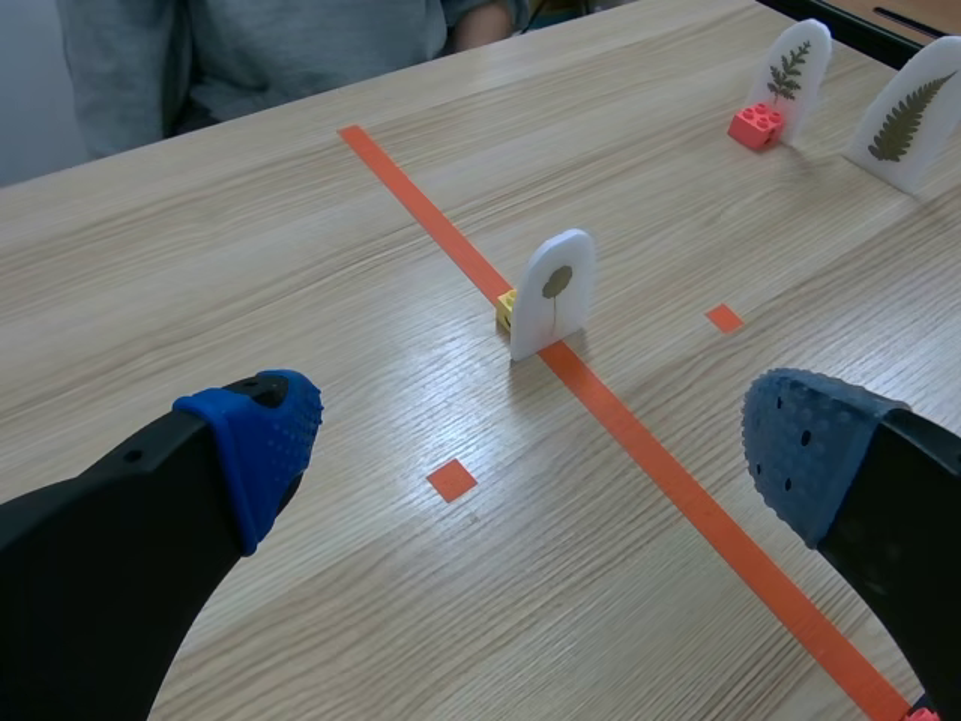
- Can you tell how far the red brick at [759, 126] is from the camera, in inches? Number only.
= 18.9
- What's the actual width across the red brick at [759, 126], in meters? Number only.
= 0.042
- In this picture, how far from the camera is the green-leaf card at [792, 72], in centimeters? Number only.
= 46.1
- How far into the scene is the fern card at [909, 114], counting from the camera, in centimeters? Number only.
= 43.4
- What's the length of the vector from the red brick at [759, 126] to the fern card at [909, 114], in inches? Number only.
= 4.0
